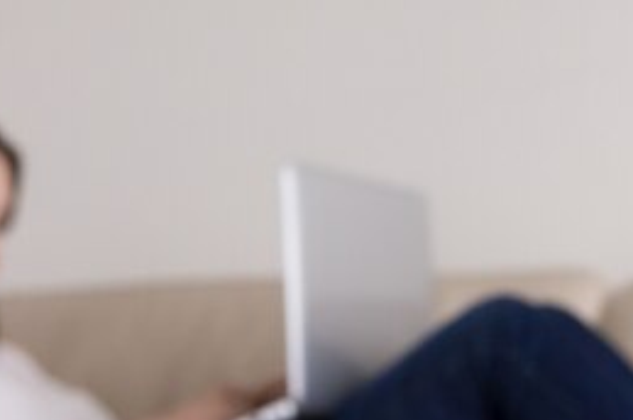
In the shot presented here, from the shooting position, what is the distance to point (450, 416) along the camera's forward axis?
223 centimetres

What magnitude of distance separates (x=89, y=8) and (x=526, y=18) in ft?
2.76

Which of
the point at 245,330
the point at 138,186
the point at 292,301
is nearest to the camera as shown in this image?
the point at 292,301

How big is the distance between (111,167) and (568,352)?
4.84ft

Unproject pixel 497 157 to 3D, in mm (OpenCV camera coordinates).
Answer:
(282, -82, 3110)

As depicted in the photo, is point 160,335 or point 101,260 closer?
point 160,335

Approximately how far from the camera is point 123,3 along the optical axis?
349 cm

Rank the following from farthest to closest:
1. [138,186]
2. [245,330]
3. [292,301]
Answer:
[138,186], [245,330], [292,301]

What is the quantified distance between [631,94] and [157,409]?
850mm

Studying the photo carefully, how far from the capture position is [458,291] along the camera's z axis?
9.36 ft

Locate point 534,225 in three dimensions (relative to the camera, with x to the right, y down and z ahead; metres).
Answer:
(0.34, 0.02, 3.08)

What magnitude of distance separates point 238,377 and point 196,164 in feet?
2.06

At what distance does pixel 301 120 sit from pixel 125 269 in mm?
435

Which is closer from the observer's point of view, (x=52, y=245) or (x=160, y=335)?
(x=160, y=335)

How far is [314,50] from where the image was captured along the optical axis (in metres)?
3.29

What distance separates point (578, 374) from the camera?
7.07 ft

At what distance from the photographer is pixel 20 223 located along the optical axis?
3.56m

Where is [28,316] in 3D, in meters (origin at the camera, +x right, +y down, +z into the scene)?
(-0.44, 0.16, 3.11)

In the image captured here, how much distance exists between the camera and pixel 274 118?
3324 millimetres

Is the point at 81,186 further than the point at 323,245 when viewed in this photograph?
Yes

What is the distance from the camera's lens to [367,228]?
2.48 meters

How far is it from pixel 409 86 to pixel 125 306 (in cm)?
57

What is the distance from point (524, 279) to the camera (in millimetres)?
2816
